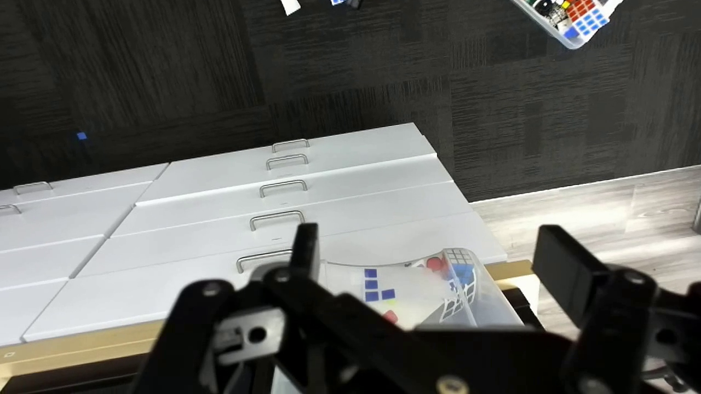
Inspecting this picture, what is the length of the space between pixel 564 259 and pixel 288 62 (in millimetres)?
1254

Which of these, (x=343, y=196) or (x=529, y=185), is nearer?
(x=343, y=196)

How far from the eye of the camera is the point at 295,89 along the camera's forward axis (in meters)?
1.316

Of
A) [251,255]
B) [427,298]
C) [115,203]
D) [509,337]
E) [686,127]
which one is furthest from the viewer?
[686,127]

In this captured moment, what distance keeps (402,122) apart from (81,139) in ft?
3.548

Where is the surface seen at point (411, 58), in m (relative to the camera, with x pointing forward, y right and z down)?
(1.300, 0.190, -0.455)

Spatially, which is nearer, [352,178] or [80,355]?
[80,355]

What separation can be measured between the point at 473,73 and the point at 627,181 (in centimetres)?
80.9

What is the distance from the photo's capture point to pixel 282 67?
4.202ft

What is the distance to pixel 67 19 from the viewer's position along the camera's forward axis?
3.843 ft

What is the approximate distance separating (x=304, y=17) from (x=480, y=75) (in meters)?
0.604

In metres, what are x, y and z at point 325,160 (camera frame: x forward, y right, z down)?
(1.109, -0.075, -0.105)

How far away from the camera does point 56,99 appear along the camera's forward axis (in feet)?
4.184

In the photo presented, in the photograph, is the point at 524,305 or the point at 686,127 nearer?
the point at 524,305

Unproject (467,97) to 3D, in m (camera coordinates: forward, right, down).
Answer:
(1.380, 0.395, -0.347)

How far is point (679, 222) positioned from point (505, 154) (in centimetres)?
89.7

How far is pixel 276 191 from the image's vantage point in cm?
98.5

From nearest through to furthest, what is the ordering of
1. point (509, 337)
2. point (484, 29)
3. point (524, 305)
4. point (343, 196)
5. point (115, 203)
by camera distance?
point (509, 337) → point (524, 305) → point (343, 196) → point (115, 203) → point (484, 29)

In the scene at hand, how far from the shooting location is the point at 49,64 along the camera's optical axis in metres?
1.225

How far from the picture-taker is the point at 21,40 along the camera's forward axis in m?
1.188

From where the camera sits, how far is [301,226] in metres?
0.148

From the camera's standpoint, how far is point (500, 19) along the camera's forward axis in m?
1.266

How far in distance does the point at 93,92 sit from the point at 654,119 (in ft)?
6.359
